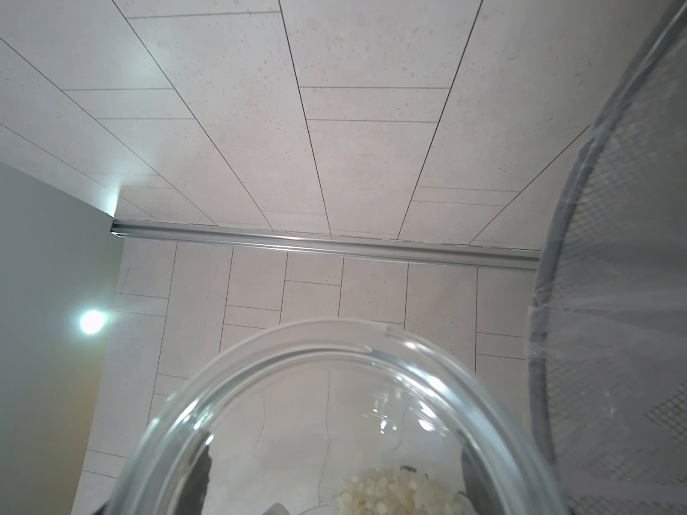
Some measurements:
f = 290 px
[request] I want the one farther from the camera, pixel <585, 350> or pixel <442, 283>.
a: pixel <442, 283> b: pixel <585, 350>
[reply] a
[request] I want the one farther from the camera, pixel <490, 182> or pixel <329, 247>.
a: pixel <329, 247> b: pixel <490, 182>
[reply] a
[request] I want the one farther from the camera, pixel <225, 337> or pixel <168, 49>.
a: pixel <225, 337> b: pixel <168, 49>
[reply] a
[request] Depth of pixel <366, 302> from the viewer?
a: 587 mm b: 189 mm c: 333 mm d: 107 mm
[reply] a
